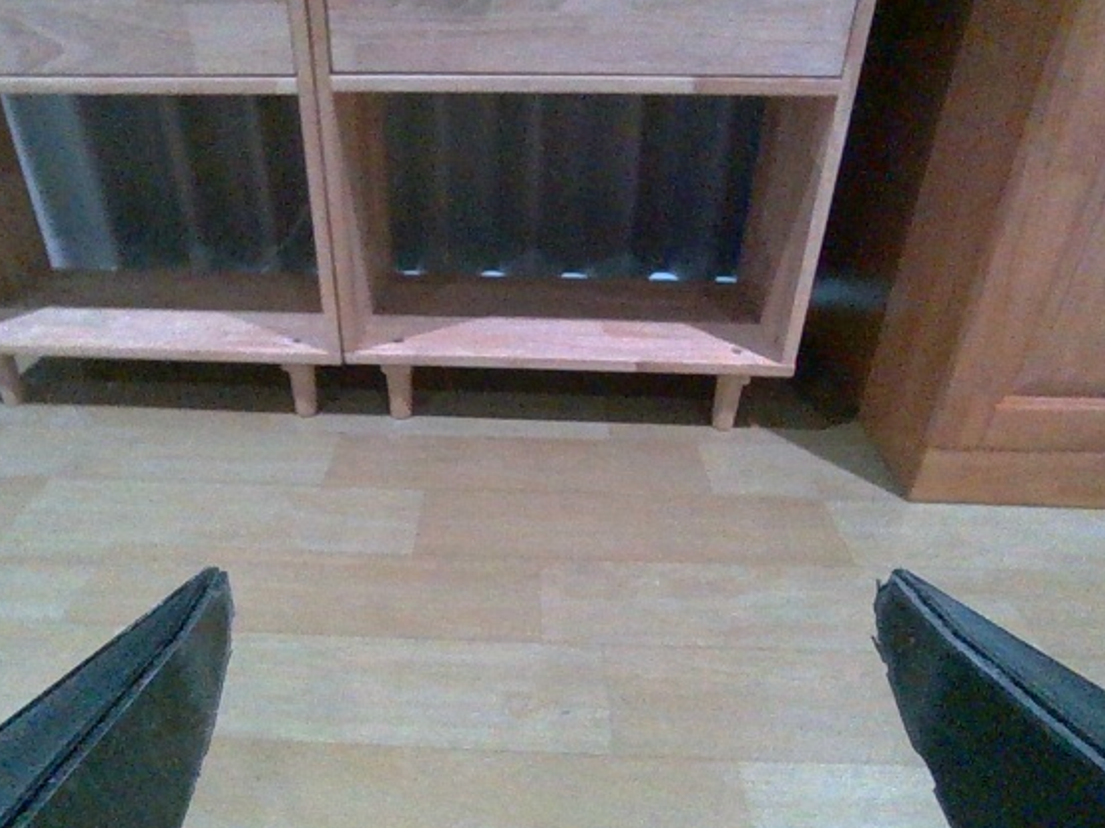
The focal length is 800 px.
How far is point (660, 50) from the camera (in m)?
0.837
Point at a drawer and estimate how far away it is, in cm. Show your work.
Location: (685, 4)
Opposite edges: (327, 5), (853, 5)
Size in the image = 853 - 327 = 526 px
Physical size ≈ 54.8 cm
Depth = focal length * physical size / size in the image = 800 * 54.8 / 526 = 83.3 cm
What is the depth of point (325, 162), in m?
0.933
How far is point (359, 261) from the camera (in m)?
1.076
